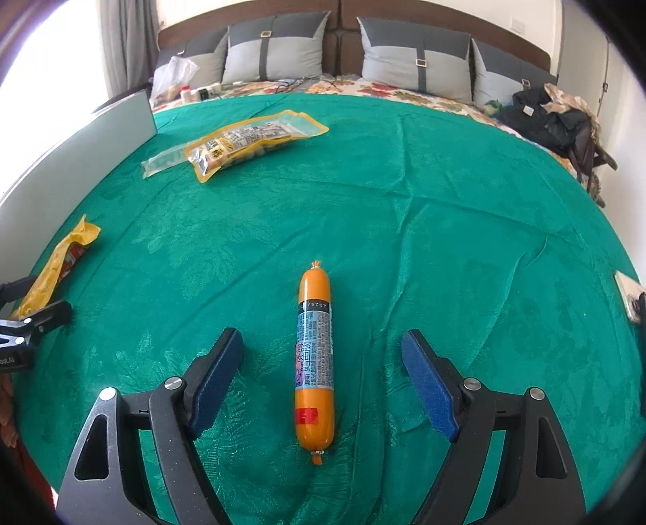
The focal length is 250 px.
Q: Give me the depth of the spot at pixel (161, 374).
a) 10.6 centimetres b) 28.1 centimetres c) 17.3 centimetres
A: a
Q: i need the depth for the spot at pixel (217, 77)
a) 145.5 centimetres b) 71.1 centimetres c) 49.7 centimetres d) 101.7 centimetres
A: d
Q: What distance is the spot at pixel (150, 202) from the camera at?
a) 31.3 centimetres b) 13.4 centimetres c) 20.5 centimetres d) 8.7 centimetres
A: c
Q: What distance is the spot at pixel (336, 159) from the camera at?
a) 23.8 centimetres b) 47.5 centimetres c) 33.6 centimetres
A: a
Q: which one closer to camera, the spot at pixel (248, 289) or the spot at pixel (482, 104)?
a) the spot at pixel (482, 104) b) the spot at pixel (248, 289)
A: b
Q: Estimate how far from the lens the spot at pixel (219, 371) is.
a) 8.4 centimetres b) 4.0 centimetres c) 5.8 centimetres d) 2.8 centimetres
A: a
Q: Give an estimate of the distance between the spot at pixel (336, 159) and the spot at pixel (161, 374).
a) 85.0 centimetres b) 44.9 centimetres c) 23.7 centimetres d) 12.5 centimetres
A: c
